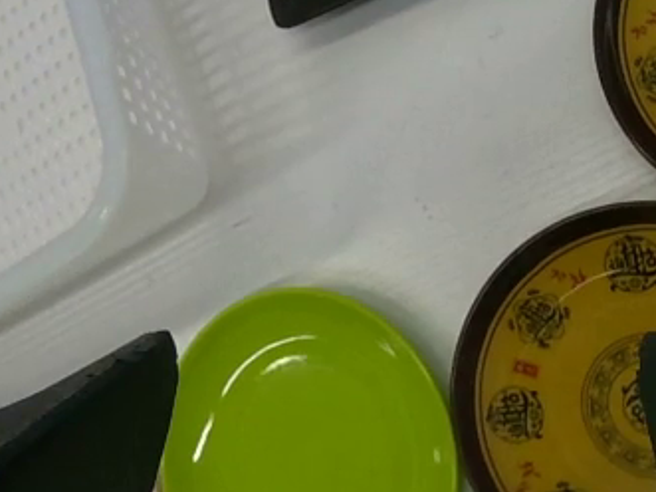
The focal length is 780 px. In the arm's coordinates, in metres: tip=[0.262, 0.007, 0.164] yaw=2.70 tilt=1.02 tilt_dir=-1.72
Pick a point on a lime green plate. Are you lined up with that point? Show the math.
Lime green plate: at (308, 461)
Going straight down, the gripper lands at: (594, 339)
Error right in the image: about -0.129 m
Error up in the image: about -0.054 m
Image right, in the arm's axes = (cos(yaw), sin(yaw)) = (cos(2.70), sin(2.70)) = (-0.904, 0.427)
Image up, in the arm's axes = (-sin(yaw), cos(yaw)) = (-0.427, -0.904)
Move = error right * image right + error up * image up = -0.129 * (-0.904, 0.427) + (-0.054) * (-0.427, -0.904) = (0.140, -0.006) m
New position = tip + move = (0.262, 0.007) + (0.140, -0.006) = (0.402, 0.001) m
Distance to move = sqrt(0.140^2 + (-0.006)^2) = 0.140 m
Lined up (within 0.02 m)? 0.140 >= 0.02, so no
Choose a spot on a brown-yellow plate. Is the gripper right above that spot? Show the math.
Brown-yellow plate: at (571, 401)
Going straight down, the gripper lands at: (594, 339)
Error right in the image: about -0.009 m
Error up in the image: about -0.024 m
Image right, in the arm's axes = (cos(yaw), sin(yaw)) = (cos(2.70), sin(2.70)) = (-0.904, 0.427)
Image up, in the arm's axes = (-sin(yaw), cos(yaw)) = (-0.427, -0.904)
Move = error right * image right + error up * image up = -0.009 * (-0.904, 0.427) + (-0.024) * (-0.427, -0.904) = (0.018, 0.018) m
New position = tip + move = (0.262, 0.007) + (0.018, 0.018) = (0.280, 0.025) m
Distance to move = sqrt(0.018^2 + 0.018^2) = 0.025 m
Lined up (within 0.02 m)? 0.025 >= 0.02, so no
